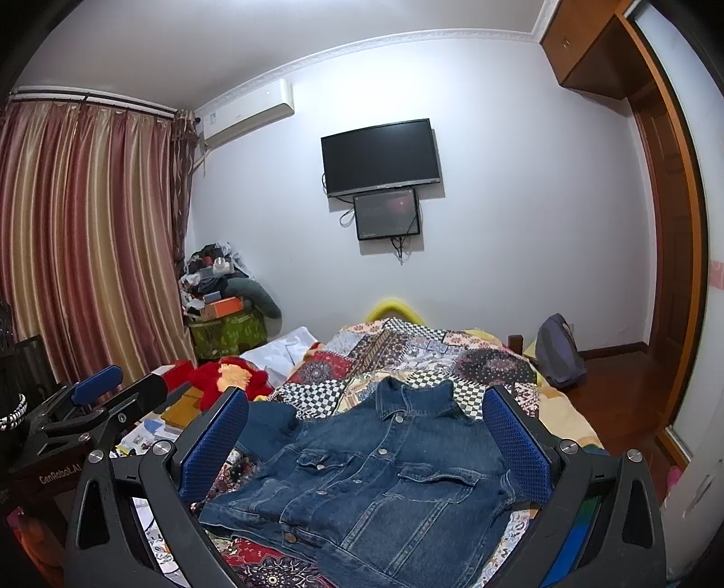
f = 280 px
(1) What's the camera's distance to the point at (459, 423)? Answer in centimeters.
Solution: 53.2 cm from the camera.
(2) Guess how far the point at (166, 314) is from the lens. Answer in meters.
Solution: Approximately 1.677 m.
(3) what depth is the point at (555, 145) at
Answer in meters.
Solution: 1.322 m.
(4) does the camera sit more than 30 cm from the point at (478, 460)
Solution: yes
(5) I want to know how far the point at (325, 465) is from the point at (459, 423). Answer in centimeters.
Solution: I get 29.3 cm.
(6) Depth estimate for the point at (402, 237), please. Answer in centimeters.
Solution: I'd estimate 176.3 cm.
